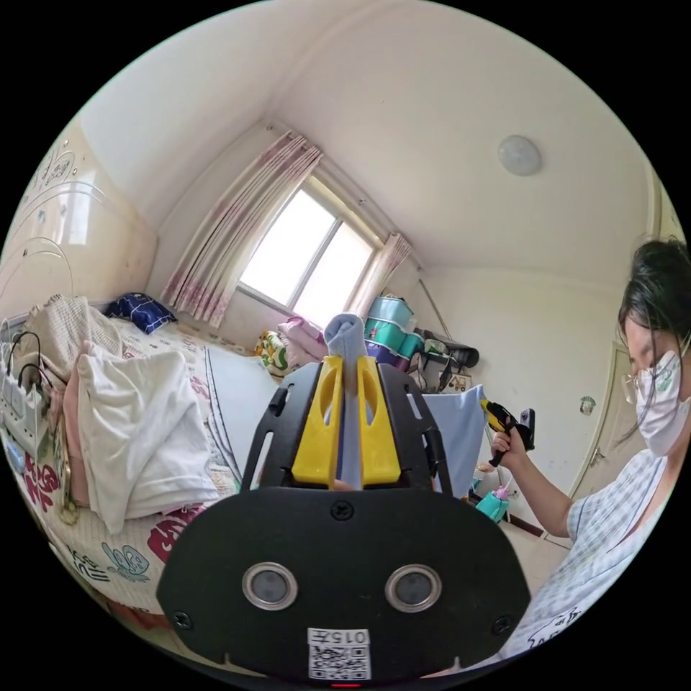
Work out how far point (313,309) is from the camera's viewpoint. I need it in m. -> 2.60 m.
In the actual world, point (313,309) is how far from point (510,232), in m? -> 2.68 m.
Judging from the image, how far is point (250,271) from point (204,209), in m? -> 0.85 m.
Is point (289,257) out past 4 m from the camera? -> No.
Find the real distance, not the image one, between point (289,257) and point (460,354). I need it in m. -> 2.41 m.
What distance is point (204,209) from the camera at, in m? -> 1.36 m.
